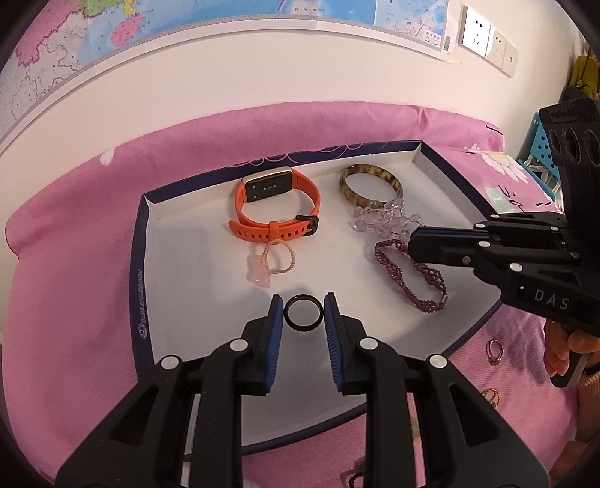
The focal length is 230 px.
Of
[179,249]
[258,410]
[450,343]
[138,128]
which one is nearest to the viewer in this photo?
[258,410]

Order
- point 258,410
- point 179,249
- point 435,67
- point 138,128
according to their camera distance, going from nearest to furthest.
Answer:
point 258,410, point 179,249, point 138,128, point 435,67

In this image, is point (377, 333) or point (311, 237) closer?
point (377, 333)

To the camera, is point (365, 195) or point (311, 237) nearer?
point (311, 237)

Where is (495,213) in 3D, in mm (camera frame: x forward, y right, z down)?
(165, 189, -28)

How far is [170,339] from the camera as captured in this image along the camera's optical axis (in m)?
0.118

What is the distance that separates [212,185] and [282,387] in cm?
15.8

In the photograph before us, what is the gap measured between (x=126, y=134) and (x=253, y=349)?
0.269 m

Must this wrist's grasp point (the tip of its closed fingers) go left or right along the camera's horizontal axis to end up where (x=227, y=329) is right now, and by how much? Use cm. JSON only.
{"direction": "left", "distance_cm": 4.5}

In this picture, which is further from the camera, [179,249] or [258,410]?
[179,249]

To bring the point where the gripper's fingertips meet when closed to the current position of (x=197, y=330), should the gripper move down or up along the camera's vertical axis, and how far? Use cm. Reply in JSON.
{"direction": "down", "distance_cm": 1.9}

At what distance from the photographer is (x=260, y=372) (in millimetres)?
69

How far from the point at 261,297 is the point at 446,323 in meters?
0.130

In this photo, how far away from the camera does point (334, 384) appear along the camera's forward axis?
4.34 inches

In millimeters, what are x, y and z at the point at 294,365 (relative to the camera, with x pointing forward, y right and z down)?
(116, -4, 69)

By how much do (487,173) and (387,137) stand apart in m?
0.176

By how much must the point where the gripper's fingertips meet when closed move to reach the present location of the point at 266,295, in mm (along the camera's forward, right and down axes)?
(11, -23, -1)

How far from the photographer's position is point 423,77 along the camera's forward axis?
0.251 meters

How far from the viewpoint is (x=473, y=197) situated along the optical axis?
7.34 inches

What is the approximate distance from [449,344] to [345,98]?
11.61 inches

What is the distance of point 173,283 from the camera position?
14.1cm

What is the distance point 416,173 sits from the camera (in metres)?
0.234

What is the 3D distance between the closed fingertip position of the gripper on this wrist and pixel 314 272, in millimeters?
28

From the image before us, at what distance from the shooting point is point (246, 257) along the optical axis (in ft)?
0.516

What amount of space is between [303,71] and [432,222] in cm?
21.6

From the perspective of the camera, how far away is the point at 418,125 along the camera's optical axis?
0.292 metres

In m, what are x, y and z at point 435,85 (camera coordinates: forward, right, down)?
(0.265, 0.220, -0.258)
